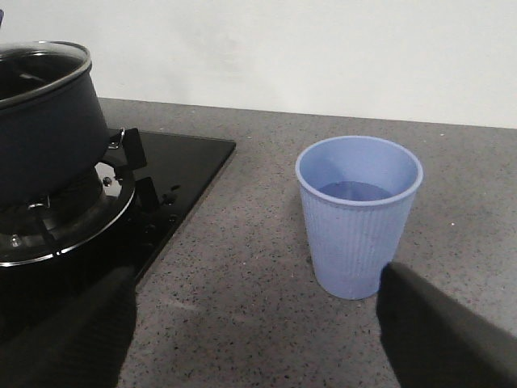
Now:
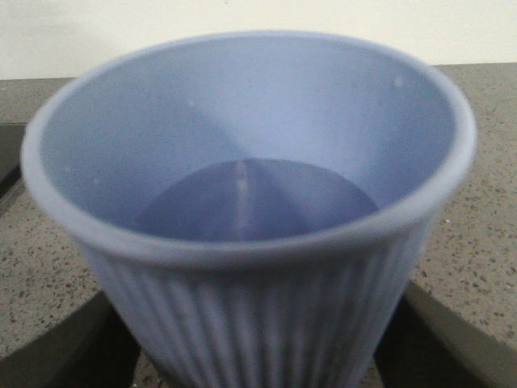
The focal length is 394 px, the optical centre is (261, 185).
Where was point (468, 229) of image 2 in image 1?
[464, 228]
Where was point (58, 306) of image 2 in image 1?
[251, 234]
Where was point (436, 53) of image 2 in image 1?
[486, 112]
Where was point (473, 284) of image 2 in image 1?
[456, 254]
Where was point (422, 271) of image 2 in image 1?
[431, 244]
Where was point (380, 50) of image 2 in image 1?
[406, 152]
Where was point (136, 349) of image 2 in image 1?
on the gripper
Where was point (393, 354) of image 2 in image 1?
on the gripper
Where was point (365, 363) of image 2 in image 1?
on the gripper
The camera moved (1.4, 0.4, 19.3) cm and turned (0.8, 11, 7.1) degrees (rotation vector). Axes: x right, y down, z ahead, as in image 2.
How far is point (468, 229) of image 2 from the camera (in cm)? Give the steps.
In image 1: (464, 228)
Lens distortion: small
With the camera's turn undone = (464, 228) rotated by (-0.8, -11, -7.1) degrees = (380, 211)
Disparity in x = 380 - 468 = -88 px
Pixels from centre = 380 - 261 = 119 px
Depth = (focal length · move right - pixels from centre · move ahead) / disparity = (394 · 1.4 - 119 · 19.3) / (-88) = (551.6 - 2296.7) / (-88) = -1745.1 / (-88) = 19.8 cm
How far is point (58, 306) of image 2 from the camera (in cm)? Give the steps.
In image 1: (251, 234)
Lens distortion: small
With the camera's turn undone = (251, 234) rotated by (-0.8, -11, -7.1) degrees = (181, 246)
Disparity in x = 181 - 58 = 123 px
Pixels from centre = 181 - 261 = -80 px
Depth = (focal length · move right - pixels from centre · move ahead) / disparity = (394 · 1.4 - (-80) · 19.3) / 123 = (551.6 - (-1544)) / 123 = 2095.6 / 123 = 17.0 cm
